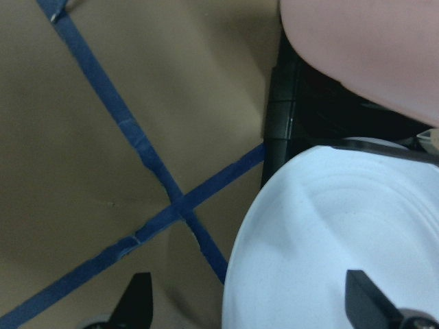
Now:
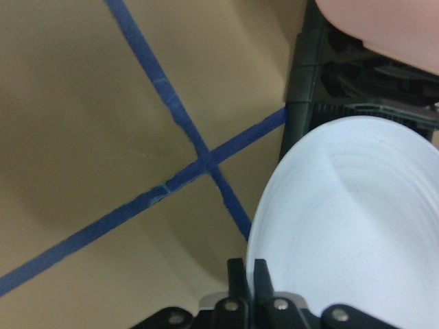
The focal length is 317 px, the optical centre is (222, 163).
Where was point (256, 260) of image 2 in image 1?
on the gripper
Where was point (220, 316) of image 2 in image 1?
on the gripper
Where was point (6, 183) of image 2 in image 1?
out of view
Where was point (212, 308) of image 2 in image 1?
on the gripper
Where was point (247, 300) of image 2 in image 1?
on the gripper
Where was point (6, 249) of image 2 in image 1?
out of view
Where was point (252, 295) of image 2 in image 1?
on the gripper
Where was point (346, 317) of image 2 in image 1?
on the gripper
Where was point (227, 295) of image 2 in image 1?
on the gripper
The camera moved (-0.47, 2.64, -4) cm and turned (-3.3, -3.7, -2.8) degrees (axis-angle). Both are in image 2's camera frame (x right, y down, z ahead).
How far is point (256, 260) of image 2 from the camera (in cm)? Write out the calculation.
Same point in image 1: it moves with the camera, so can't triangulate
Depth by eye ≈ 15.4 cm
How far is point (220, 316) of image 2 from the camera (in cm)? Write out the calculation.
Same point in image 1: it moves with the camera, so can't triangulate
Depth by eye ≈ 10.8 cm
